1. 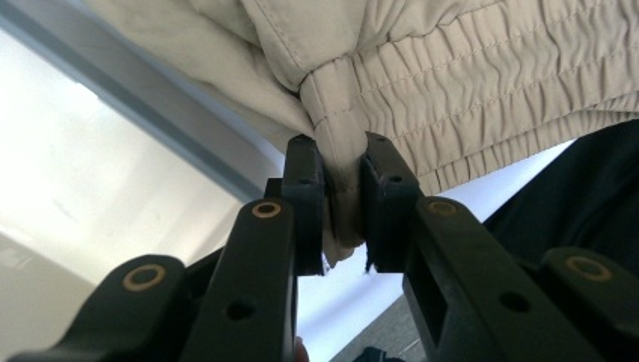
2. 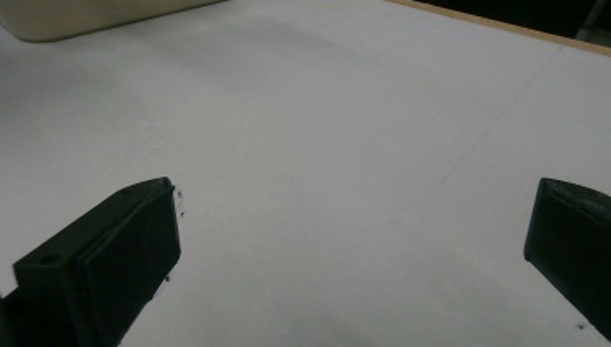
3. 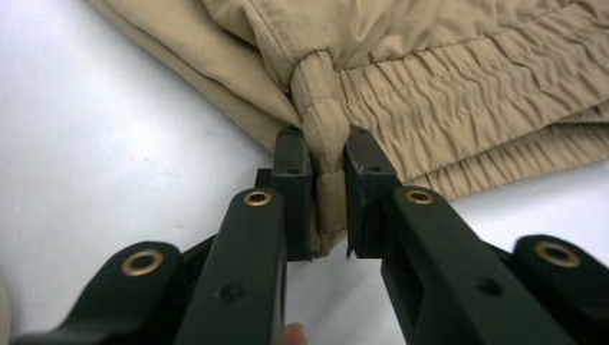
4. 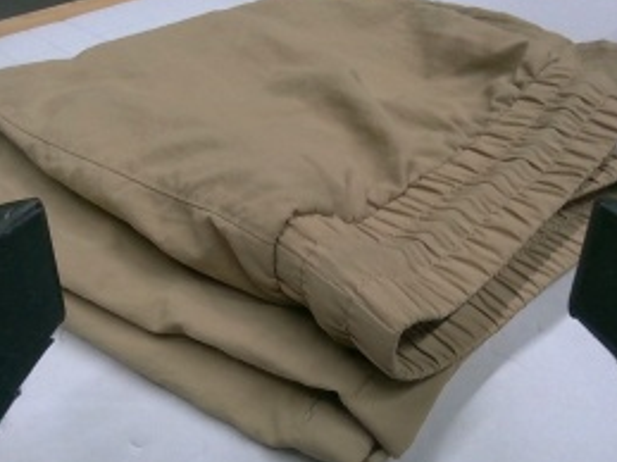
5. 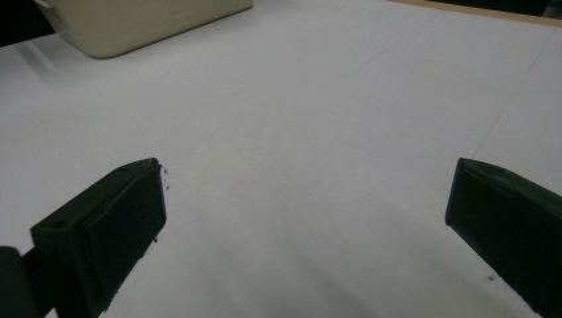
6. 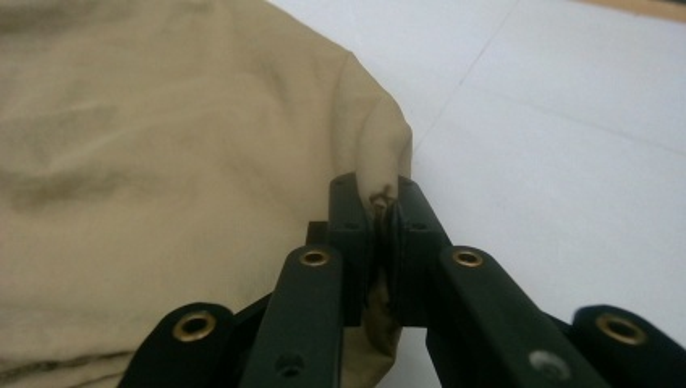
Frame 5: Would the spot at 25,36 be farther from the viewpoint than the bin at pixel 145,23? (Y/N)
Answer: Y
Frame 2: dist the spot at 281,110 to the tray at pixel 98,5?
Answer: around 228 millimetres
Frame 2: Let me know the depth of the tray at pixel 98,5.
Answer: around 339 millimetres
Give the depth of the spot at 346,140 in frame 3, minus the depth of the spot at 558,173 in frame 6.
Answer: -61 millimetres
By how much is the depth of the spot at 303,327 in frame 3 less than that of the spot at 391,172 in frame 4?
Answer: 112 millimetres
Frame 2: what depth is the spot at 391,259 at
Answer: around 154 millimetres
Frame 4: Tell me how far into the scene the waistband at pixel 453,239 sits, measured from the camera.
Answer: around 169 millimetres
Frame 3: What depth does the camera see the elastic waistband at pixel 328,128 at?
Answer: around 96 millimetres
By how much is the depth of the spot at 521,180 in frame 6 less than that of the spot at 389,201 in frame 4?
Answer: 37 millimetres
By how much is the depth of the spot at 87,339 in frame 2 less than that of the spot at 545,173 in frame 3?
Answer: 67 millimetres
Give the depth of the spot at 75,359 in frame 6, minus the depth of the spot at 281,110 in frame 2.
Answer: -149 millimetres
